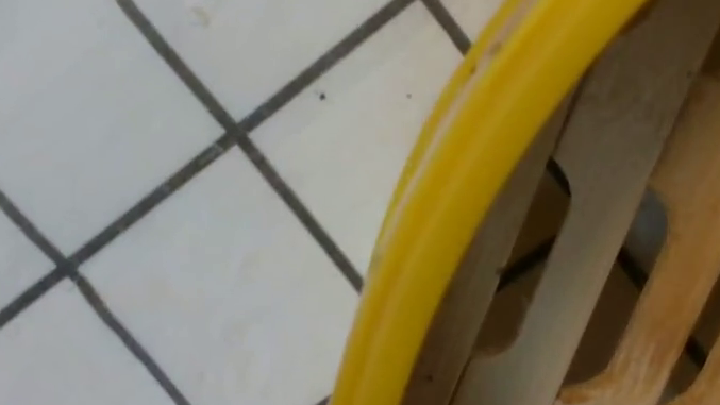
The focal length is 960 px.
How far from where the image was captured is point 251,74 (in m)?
0.166

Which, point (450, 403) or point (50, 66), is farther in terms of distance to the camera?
point (50, 66)

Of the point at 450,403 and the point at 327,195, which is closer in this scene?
the point at 450,403

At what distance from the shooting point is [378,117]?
0.543 ft

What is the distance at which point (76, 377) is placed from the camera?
180 mm

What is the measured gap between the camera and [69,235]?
0.175 metres

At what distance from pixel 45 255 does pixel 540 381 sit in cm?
9.1

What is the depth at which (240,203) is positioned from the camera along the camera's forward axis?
0.171 meters

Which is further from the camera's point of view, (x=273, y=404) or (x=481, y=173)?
(x=273, y=404)

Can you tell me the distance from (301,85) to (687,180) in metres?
0.066

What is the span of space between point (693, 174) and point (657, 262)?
0.014 m

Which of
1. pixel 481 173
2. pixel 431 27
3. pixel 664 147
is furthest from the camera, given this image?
pixel 431 27

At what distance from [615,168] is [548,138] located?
0.010 meters

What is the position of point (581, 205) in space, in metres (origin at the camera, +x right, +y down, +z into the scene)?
(0.032, 0.000, 0.138)

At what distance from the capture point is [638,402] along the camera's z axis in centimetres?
14.3

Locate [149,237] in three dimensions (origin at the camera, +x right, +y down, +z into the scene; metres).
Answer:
(-0.037, 0.006, 0.173)

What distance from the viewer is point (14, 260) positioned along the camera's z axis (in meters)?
0.177

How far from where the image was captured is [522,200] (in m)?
0.138

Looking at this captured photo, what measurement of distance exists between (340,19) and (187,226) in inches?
1.79

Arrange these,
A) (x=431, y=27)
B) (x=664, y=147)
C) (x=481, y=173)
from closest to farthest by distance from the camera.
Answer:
(x=481, y=173) → (x=664, y=147) → (x=431, y=27)

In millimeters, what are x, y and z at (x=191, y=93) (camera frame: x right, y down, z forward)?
(-29, -19, 168)

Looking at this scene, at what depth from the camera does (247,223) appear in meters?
0.171

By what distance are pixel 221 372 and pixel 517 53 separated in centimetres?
9.9
